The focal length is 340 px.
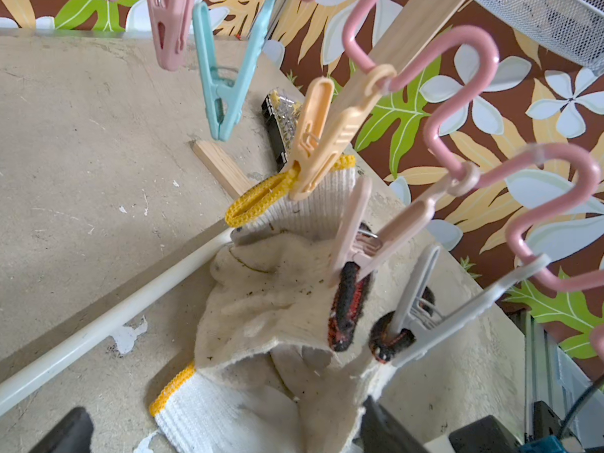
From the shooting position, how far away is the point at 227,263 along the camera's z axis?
0.28 m

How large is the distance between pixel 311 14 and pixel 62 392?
2.421 feet

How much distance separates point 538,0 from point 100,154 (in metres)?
0.62

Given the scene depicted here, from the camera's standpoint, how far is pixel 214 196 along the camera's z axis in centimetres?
36.7

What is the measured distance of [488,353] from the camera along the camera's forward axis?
1.798 ft

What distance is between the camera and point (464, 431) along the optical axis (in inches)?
7.79

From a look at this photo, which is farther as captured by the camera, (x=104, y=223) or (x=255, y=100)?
(x=255, y=100)

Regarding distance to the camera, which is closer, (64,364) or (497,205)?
(64,364)

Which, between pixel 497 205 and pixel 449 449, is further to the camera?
pixel 497 205

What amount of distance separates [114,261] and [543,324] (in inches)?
29.69

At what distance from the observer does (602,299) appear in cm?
66.4

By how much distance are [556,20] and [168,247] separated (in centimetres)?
60.9

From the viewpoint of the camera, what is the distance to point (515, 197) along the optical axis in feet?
2.19

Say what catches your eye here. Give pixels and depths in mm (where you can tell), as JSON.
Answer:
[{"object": "dirty beige glove", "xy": [274, 297], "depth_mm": 228}, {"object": "orange clip", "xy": [321, 136]}]

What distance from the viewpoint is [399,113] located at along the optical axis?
0.70 m

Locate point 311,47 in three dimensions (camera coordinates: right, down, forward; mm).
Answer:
(11, -348, 729)

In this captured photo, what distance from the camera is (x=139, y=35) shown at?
47.6 centimetres

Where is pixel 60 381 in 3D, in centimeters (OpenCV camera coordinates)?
(-15.3, 9.2, 18.5)
